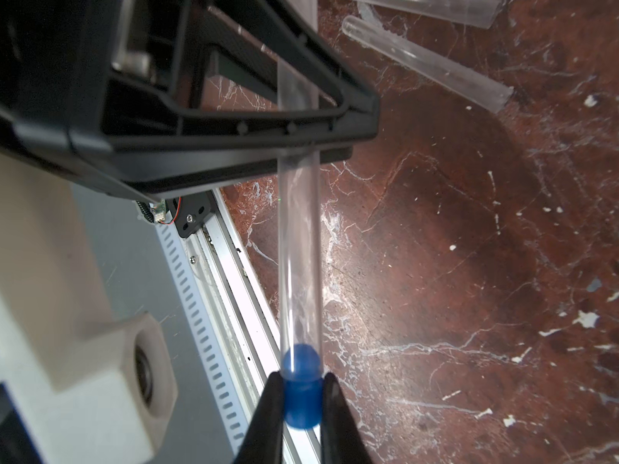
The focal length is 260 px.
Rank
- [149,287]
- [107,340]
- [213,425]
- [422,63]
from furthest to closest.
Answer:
[149,287] > [213,425] > [422,63] > [107,340]

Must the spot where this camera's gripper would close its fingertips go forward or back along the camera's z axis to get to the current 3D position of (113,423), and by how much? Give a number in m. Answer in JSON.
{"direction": "back", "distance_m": 0.037}

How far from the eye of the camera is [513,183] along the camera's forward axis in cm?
18.7

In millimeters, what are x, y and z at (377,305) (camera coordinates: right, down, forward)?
(59, 59, 229)

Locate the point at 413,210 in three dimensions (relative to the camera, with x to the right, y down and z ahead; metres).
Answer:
(0.084, -0.017, 0.217)

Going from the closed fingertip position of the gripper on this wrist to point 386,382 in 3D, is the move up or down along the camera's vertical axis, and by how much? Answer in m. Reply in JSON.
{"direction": "down", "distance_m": 0.068}

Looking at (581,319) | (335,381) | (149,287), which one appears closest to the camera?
(335,381)

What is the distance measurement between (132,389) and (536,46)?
0.28 metres

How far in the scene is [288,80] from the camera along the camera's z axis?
0.289ft

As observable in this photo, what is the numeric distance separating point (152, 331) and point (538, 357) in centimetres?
23.1

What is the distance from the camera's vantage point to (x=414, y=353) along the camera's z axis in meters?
0.21

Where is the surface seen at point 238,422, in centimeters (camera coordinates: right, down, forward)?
(-8.2, 20.5, 29.7)

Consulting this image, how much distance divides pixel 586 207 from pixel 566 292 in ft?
0.17

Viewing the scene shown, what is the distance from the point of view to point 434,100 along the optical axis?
0.21 m

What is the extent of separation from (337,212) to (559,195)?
154 millimetres

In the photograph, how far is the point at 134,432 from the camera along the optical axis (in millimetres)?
59

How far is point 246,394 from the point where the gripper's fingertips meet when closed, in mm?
243

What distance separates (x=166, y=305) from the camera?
0.36 meters

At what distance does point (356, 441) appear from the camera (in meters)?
0.06

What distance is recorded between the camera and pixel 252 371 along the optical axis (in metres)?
0.29

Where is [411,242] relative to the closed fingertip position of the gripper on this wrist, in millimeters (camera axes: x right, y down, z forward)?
(86, -43, 123)

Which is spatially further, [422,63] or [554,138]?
[422,63]

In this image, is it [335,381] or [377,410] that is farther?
[377,410]

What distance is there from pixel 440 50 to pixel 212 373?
38.6cm

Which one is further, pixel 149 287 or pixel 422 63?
pixel 149 287

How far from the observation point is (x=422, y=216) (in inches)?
8.43

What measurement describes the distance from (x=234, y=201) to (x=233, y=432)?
0.832ft
